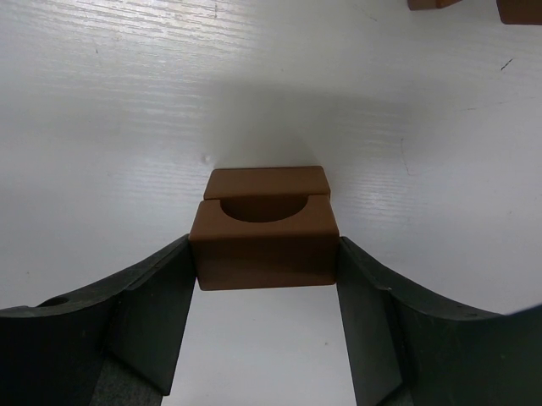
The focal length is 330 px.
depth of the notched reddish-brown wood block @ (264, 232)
13.3 centimeters

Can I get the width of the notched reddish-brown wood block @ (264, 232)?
5.9 centimeters

